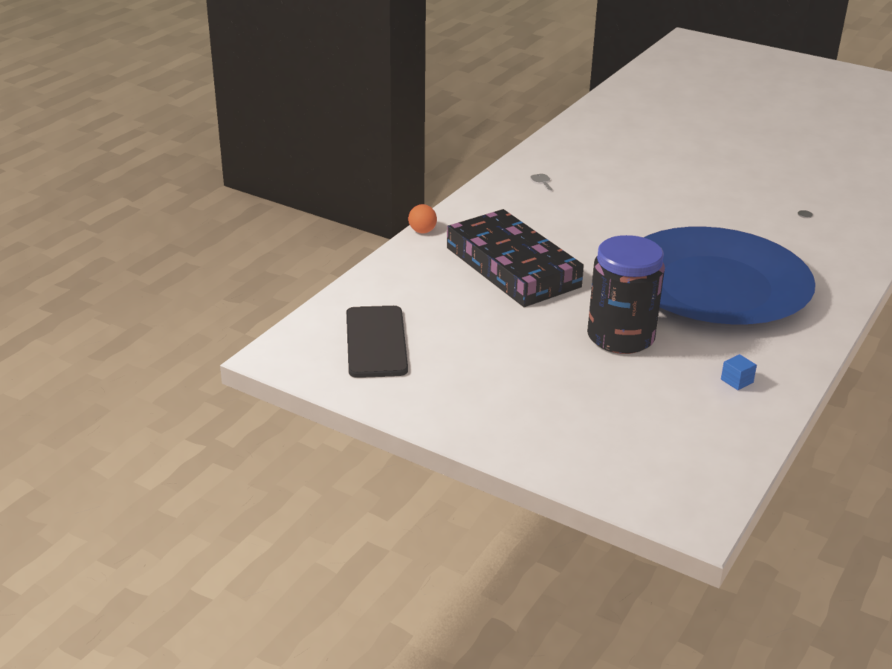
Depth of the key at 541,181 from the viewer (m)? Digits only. 1.82
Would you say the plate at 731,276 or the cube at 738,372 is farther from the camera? plate
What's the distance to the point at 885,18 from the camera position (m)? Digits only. 4.31
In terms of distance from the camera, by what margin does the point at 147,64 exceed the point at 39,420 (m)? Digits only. 1.52
